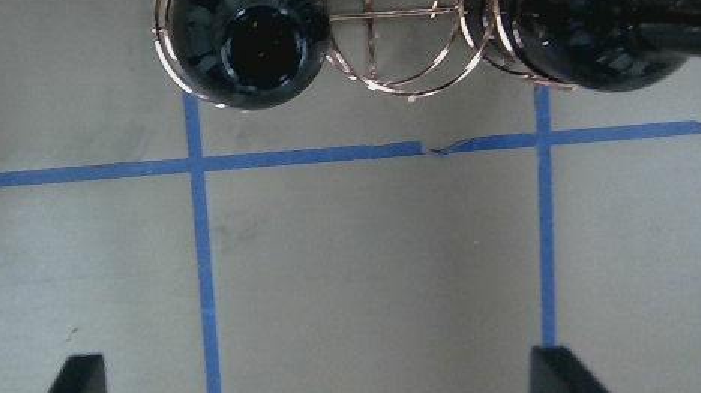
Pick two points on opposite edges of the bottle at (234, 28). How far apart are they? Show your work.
Actual size: about 6.9 cm
Endpoints: (169, 37), (327, 17)
Size in pixels = sqrt((327 - 169)^2 + (37 - 17)^2) = 159 px
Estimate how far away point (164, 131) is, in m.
0.464
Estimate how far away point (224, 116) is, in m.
0.464
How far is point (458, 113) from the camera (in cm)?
47.0
